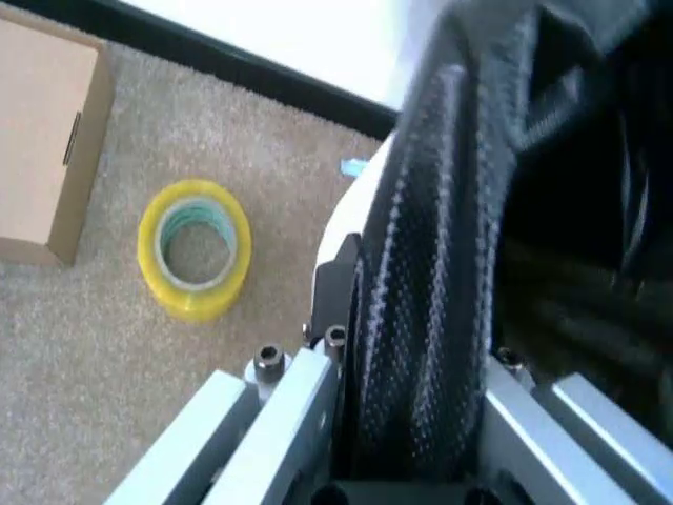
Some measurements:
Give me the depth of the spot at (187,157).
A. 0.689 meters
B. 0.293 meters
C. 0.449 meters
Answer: C
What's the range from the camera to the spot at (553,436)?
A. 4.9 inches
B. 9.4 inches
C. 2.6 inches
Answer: C
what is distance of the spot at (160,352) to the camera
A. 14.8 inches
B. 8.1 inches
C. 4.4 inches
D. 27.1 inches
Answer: A
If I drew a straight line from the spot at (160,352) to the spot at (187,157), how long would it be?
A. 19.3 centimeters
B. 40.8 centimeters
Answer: A
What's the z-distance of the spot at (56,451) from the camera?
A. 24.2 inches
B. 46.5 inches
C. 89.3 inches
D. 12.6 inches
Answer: D
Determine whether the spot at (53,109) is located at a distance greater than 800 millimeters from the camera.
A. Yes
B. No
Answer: B
